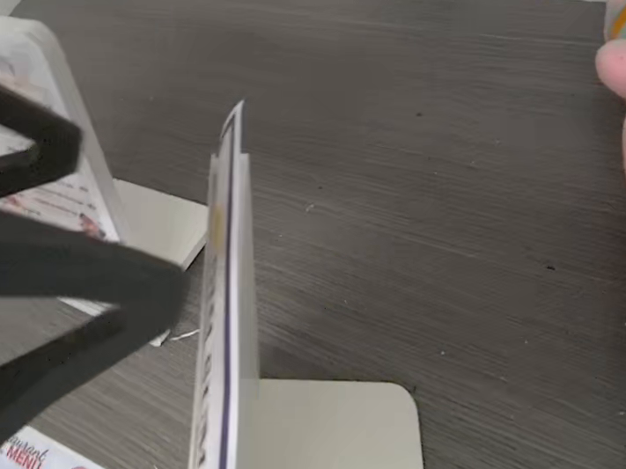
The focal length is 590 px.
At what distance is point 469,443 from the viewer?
1.083ft

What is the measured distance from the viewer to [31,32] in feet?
0.836

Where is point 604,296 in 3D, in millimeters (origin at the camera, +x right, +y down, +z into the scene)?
(157, 33, 357)

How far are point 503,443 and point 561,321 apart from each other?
0.240 ft

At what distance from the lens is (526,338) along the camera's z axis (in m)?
0.352

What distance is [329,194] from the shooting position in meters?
0.434

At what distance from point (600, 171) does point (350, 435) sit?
0.216 meters

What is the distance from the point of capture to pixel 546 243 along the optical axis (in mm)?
378

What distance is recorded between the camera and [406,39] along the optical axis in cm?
49.1

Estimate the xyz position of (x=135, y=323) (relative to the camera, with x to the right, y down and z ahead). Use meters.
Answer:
(-0.040, 0.018, 0.124)

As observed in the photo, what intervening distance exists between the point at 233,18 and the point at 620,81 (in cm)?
34.1

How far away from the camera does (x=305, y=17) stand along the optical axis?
1.750ft

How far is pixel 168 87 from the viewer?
53.4 cm

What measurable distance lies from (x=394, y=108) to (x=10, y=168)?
0.330 metres

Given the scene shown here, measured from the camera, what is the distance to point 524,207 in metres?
0.394

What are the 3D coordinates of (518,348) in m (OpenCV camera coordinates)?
(0.110, 0.061, 0.350)
